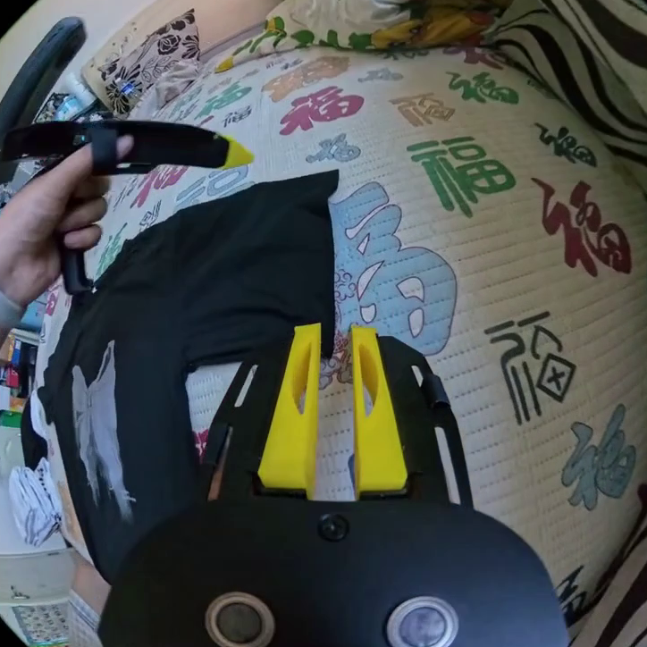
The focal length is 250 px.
I need to know if the spot at (420, 544) is closer than 70 mm to the camera. Answer yes or no.

Yes

How far is the spot at (174, 363) from me, looking through this camera? Answer in mm. No need to be exact. Answer in a sentence.

In camera coordinates, the spot at (174, 363) has a depth of 205 mm.

Along the optical axis, what's the offset from the spot at (493, 406) to the spot at (327, 264)? Answer in mm. No need to be exact. Answer in a sentence.

The distance from the camera to the spot at (327, 264) exceeds that to the spot at (493, 406) by 56 mm.

From the camera's point of view, which is nearer: the spot at (151, 259) or the spot at (265, 292)? Answer in a sentence.

Comparing the spot at (151, 259) with the spot at (265, 292), the nearer to the camera is the spot at (265, 292).

How far apart, point to point, are the spot at (265, 292) and the spot at (420, 544)? Answer in mm. No need to be exact. Answer in a sentence.

As the crow flies, the spot at (265, 292) to the spot at (420, 544) is 180 mm.

